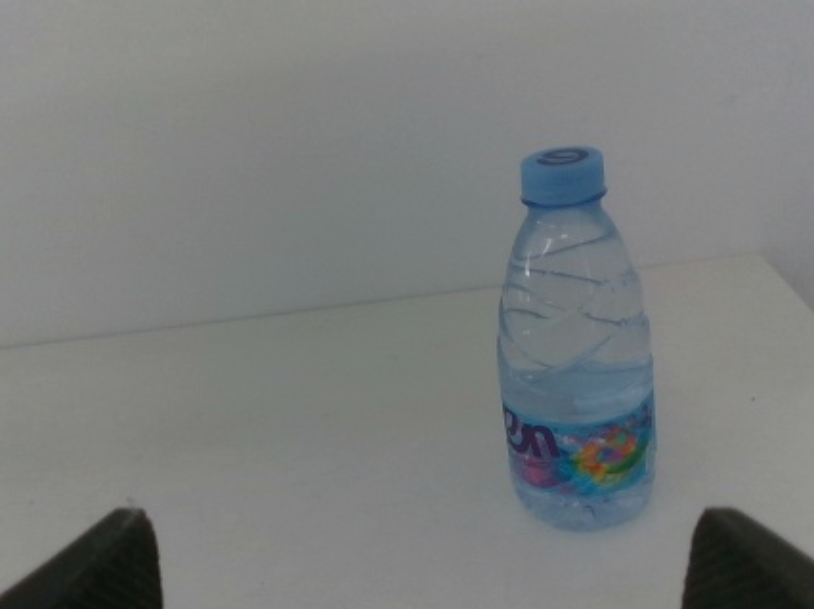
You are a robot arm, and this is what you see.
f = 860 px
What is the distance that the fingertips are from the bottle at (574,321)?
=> Something like 224mm.
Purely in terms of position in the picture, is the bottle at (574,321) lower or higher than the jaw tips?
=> The bottle at (574,321) is higher in the picture.
